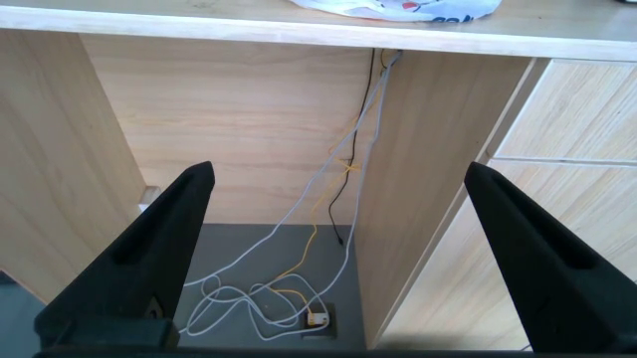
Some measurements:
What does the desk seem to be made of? It seems to be made of light-coloured wood or a wood-look board.
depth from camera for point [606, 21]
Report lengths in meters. 0.336 m.
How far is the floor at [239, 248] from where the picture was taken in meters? Depth: 1.180 m.
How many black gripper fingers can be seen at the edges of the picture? There are two black gripper fingers.
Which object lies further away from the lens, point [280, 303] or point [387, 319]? Point [280, 303] is further.
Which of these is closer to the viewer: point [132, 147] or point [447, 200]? Point [447, 200] is nearer.
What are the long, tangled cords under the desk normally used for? Carrying power or data
